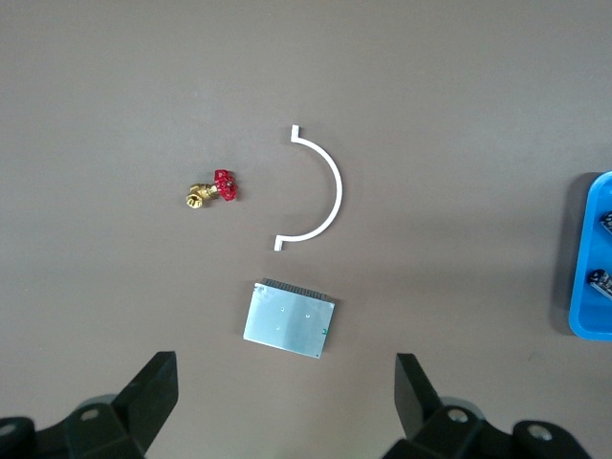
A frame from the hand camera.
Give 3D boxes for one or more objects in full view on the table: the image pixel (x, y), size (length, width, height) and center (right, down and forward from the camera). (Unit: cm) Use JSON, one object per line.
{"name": "brass valve", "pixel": [224, 185], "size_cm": [8.0, 4.7, 4.4], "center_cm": [-14.9, -6.4, 58.6]}
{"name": "white curved plastic handle", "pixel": [295, 136], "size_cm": [19.5, 9.1, 2.5], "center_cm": [1.0, -5.8, 58.6]}

